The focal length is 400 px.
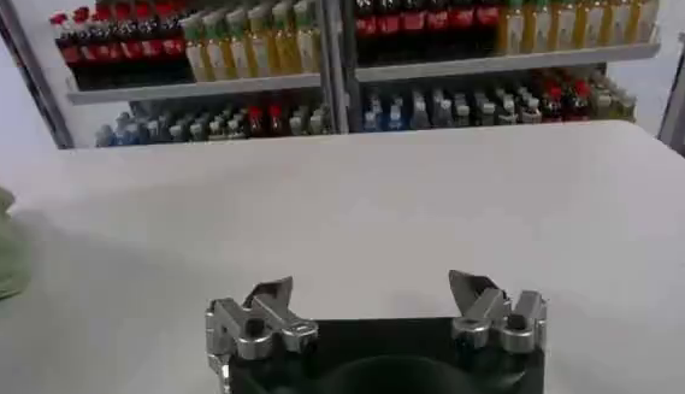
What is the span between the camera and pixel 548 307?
0.270 metres

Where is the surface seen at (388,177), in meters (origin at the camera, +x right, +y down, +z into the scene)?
(0.054, -0.022, 0.466)

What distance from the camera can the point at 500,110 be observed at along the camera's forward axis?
125.6 cm

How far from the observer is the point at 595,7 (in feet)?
3.563

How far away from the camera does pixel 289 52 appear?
127.2 cm

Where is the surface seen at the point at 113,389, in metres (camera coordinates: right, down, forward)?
(-0.145, 0.122, 0.258)

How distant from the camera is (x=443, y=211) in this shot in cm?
39.2

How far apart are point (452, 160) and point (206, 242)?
296 mm

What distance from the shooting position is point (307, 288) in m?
0.318

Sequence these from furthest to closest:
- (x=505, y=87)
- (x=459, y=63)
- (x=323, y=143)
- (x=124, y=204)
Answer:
(x=505, y=87) > (x=459, y=63) > (x=323, y=143) > (x=124, y=204)

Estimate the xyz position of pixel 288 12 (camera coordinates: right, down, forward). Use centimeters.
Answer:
(-16.5, -56.6, 123.9)

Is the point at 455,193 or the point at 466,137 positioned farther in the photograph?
the point at 466,137

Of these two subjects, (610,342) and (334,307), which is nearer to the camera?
(610,342)

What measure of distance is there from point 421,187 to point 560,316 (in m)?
0.207

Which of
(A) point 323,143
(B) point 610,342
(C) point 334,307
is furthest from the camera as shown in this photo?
(A) point 323,143

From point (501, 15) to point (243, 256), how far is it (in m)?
1.121

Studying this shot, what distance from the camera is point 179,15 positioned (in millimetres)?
1312

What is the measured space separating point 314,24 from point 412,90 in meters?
0.417

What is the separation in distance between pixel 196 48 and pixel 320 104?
1.459 ft

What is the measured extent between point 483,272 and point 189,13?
137.5 cm

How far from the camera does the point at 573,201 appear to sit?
38.0cm

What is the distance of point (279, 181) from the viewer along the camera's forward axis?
489mm

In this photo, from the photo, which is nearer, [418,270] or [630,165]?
[418,270]
